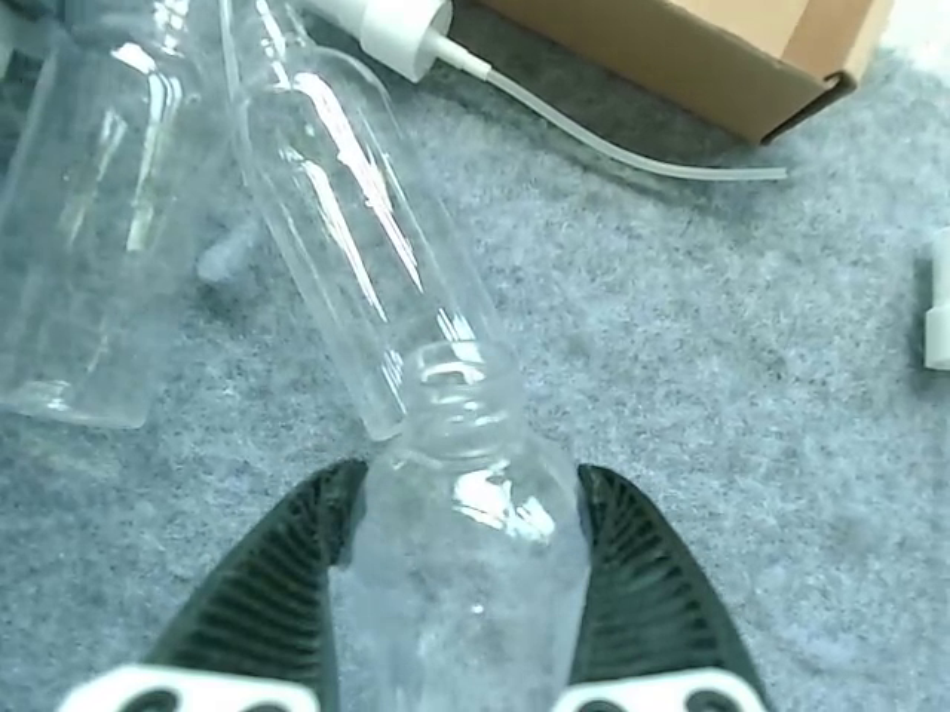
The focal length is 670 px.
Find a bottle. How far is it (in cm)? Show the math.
Pixel: (374, 252)
Edge pixels: (272, 235), (417, 162)
Span in pixels = √((417 - 272)² + (235 - 162)²) = 162 px
True span ≈ 4.0 cm
Distance = focal length · true span / span in pixels = 670 · 4.0 / 162 = 16.5 cm
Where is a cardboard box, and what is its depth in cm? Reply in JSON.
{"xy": [757, 66], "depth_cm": 16.9}
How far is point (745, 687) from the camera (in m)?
0.07
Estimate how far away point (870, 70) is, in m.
0.21
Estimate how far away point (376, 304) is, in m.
0.15
